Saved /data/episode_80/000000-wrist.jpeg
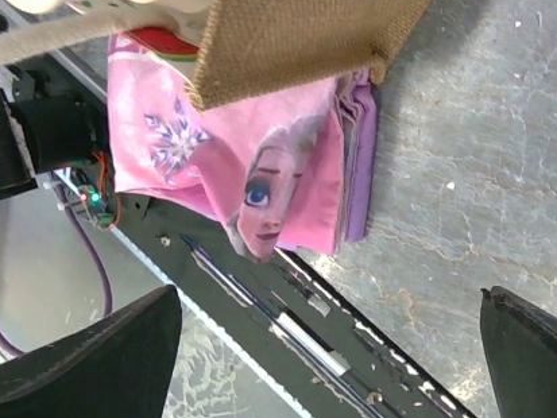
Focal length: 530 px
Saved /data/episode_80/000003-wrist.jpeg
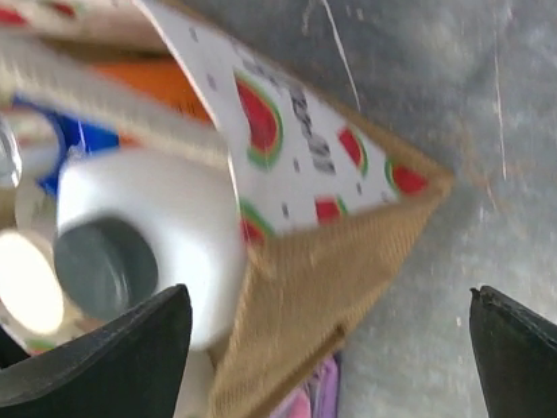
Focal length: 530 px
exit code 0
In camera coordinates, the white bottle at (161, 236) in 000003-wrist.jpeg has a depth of 7.1 inches.
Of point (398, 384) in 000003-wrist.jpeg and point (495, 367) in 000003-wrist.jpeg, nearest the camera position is point (495, 367) in 000003-wrist.jpeg.
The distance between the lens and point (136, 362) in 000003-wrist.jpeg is 4.4 inches.
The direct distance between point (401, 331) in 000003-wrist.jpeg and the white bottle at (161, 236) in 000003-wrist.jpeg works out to 7.8 inches.
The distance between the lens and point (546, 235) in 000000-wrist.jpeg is 11.3 inches.
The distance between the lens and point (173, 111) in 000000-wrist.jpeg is 14.5 inches.
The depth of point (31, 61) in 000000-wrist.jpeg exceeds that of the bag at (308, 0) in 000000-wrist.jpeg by 11.9 inches.
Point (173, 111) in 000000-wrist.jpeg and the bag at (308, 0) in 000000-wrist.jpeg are 6.8 inches apart.
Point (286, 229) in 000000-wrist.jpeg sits 13.7 inches from the camera.
